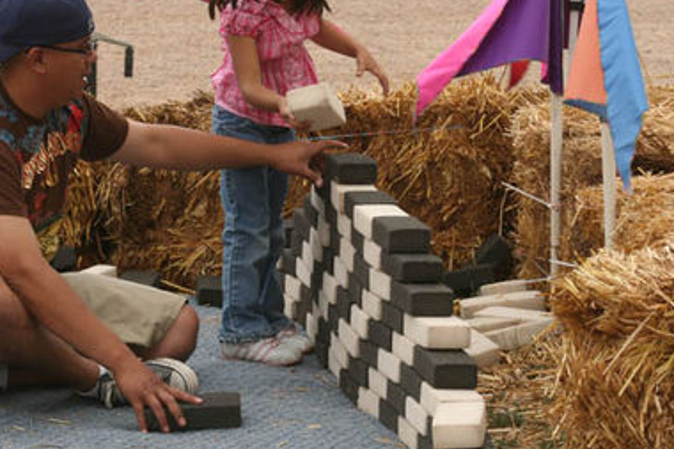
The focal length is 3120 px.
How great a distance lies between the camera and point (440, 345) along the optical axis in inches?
320

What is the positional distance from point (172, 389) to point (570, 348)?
1287mm

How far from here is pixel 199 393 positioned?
9.38 metres

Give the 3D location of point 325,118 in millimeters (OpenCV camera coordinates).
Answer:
(-34, -318, 9335)

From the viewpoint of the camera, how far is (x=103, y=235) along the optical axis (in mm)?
12510

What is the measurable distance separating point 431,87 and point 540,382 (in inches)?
40.6

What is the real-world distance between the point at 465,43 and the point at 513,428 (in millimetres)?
1691

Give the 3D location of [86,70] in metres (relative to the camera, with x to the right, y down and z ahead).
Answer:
(-0.72, -0.44, 8.95)

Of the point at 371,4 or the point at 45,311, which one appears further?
the point at 371,4

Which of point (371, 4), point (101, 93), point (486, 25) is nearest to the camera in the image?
point (486, 25)

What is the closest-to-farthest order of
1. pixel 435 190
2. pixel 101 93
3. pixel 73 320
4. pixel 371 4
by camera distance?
pixel 73 320
pixel 435 190
pixel 101 93
pixel 371 4

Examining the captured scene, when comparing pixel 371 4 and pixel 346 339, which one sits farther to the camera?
pixel 371 4

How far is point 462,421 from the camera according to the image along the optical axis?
762 centimetres

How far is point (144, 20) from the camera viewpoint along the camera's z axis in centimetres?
2540

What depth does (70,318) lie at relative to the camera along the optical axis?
842cm

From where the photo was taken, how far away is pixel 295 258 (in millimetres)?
11062

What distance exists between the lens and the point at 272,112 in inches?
383

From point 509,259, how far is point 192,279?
125cm

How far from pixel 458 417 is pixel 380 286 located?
1199 millimetres

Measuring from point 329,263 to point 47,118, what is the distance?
1.26 m

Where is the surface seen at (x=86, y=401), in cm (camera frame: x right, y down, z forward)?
(-74, 52, 922)

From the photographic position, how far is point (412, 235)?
338 inches
